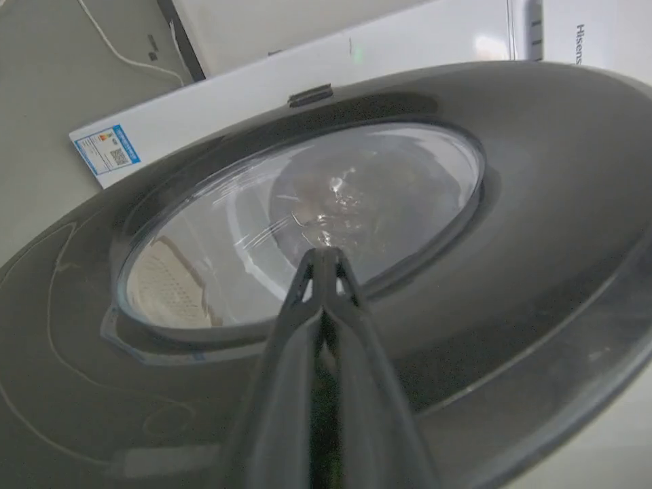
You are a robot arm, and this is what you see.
Range to the point at (77, 56), in centimeters? -> 61.4 cm.
How far away from the viewer does the point at (13, 126) sit, in centimeters? -> 49.9 cm.
What is the direct line distance between the point at (268, 85) and the point at (121, 83), in centimeters? -> 36.7 cm.
What's the camera's distance to the point at (268, 85), in centimeters? -> 59.2 cm.
Depth-wise, the point at (103, 79) or the point at (9, 71): which comes first? -> The point at (9, 71).
